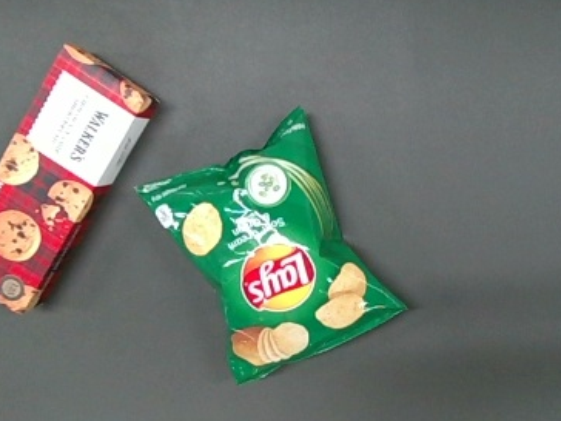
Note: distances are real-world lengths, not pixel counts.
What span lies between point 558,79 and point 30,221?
47.0 centimetres

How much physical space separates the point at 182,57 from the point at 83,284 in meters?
0.226

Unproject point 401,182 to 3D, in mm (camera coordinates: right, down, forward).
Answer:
(109, -25, 532)

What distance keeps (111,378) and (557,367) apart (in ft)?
1.397

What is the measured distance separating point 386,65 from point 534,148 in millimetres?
151

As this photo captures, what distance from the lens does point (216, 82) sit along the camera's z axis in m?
0.539

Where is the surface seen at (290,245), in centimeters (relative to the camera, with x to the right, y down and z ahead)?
(0.9, 3.0, 50.0)

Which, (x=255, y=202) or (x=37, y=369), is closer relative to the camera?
(x=255, y=202)

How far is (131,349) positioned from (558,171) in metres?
0.427

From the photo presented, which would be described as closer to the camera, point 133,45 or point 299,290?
point 299,290

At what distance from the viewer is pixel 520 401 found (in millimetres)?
543

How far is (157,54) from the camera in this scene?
21.31 inches

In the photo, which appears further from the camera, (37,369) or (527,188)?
(37,369)

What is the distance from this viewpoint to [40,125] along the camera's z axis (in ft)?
1.680

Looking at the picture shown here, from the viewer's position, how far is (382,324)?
21.47 inches

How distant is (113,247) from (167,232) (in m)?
0.059

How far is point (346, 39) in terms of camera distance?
0.524m

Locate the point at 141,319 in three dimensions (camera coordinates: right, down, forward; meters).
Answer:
(-0.130, 0.104, 0.572)

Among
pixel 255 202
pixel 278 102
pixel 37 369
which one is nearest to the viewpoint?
pixel 255 202

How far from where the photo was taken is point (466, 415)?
21.62 inches

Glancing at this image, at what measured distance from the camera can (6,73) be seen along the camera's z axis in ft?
1.816

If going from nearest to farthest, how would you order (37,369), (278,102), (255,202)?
(255,202)
(278,102)
(37,369)

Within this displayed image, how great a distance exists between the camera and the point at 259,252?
0.503m
